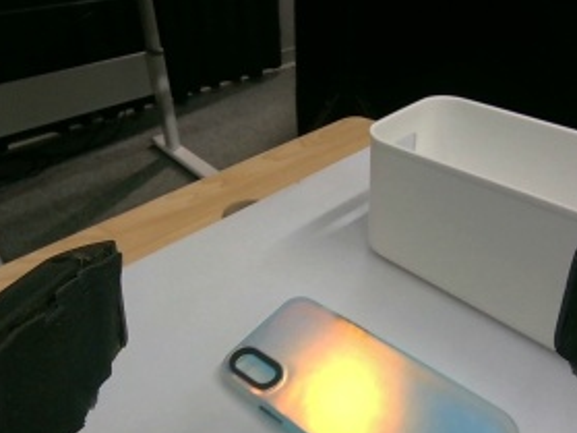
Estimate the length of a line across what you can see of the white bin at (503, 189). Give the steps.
Real span ≈ 12.8 cm
Edge pixels: (521, 330), (576, 131)
Apparent span = √((576 − 521)² + (330 − 131)²) = 206 px
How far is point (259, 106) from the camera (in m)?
2.187
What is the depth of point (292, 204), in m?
0.386
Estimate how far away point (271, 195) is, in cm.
39.7
